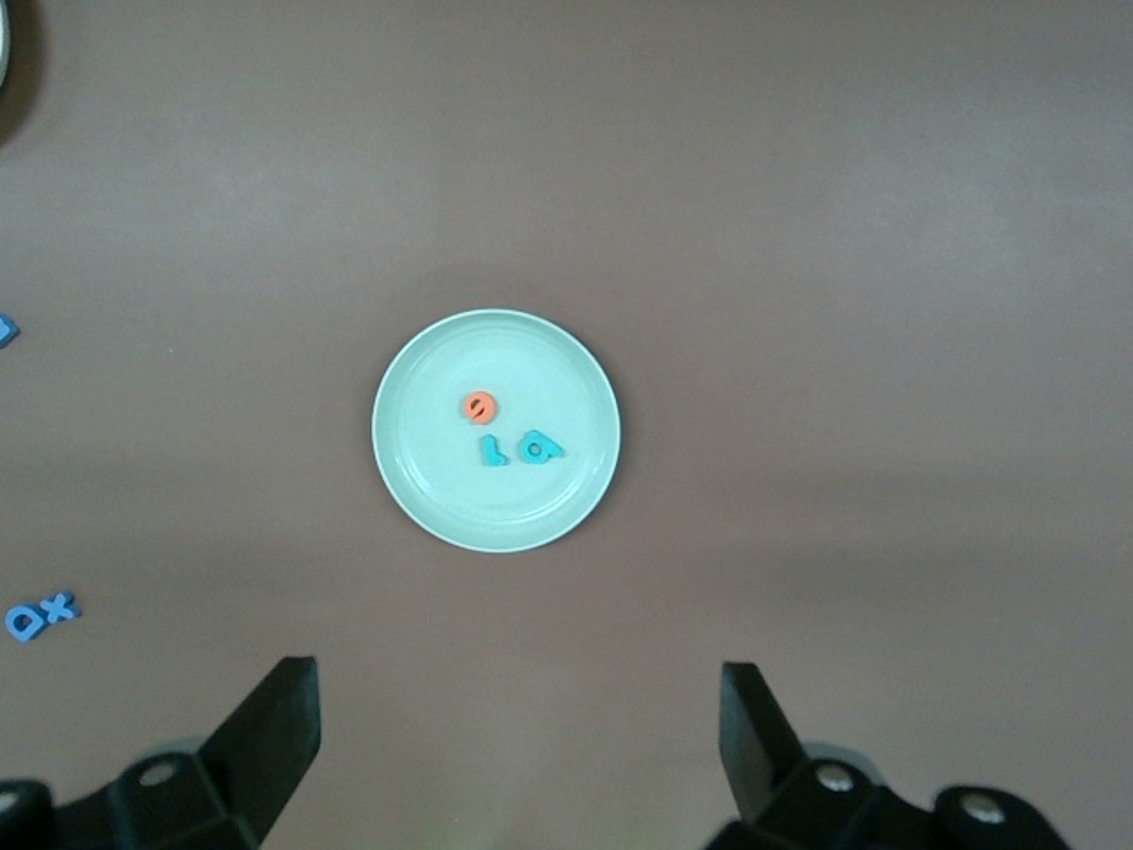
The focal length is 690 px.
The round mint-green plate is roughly 7.8 inches across.
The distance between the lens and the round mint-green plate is 21.9 inches.
